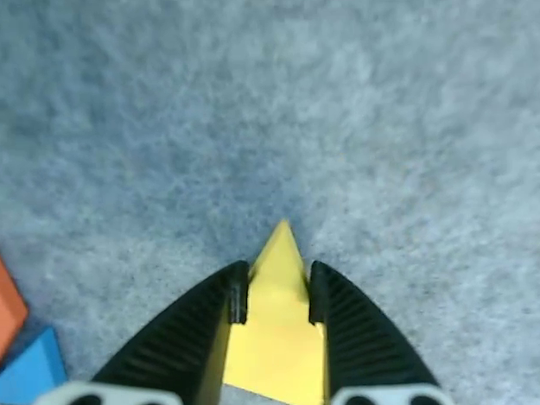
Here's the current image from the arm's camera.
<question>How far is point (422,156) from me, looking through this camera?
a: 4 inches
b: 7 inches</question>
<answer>a</answer>
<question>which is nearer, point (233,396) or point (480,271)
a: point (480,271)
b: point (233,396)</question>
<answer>a</answer>
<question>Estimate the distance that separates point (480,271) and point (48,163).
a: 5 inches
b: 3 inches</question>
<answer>a</answer>
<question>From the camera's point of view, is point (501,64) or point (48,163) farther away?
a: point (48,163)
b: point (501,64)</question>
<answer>a</answer>
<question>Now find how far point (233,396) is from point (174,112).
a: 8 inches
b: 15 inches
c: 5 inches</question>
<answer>c</answer>
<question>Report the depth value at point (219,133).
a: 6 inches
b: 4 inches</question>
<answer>b</answer>
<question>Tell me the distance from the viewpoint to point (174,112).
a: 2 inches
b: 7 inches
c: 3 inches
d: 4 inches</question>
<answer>d</answer>
